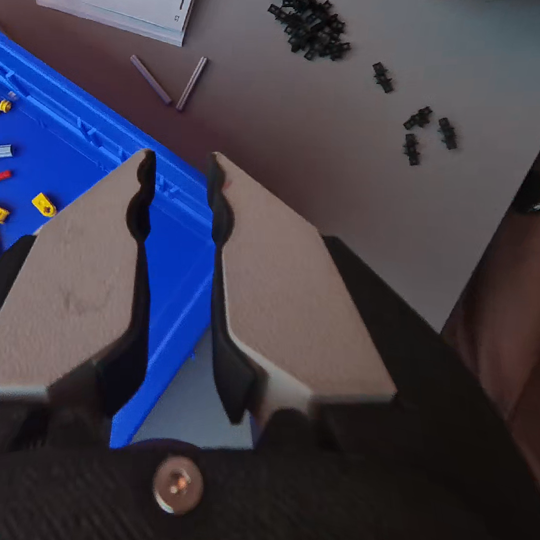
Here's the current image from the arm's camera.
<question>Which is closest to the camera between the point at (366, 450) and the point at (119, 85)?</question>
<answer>The point at (366, 450).</answer>
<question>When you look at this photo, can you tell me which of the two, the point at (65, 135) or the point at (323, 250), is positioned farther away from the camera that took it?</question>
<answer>The point at (65, 135).</answer>
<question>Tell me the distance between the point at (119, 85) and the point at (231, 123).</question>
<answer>Approximately 7.8 cm.</answer>
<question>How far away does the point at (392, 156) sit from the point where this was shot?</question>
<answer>Approximately 29.0 cm.</answer>
